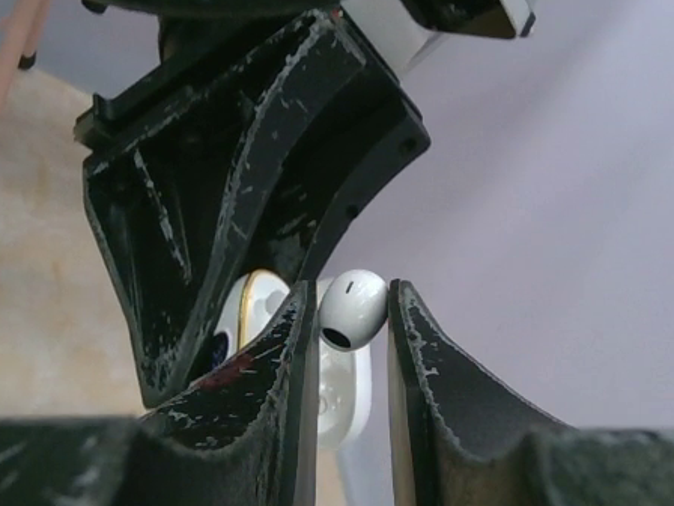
The distance between the lens and the point at (525, 238) is 67 cm.
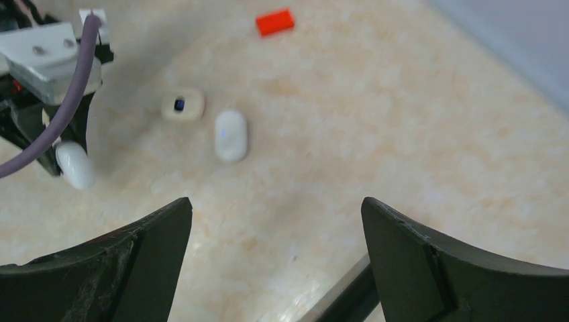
The distance between the lens and the point at (274, 135) is 38 cm.
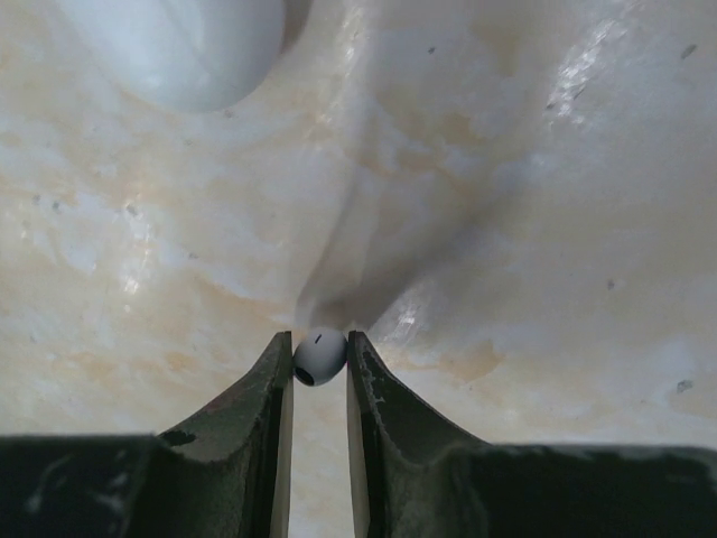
The distance between the lens and the point at (149, 259) is 15 cm.
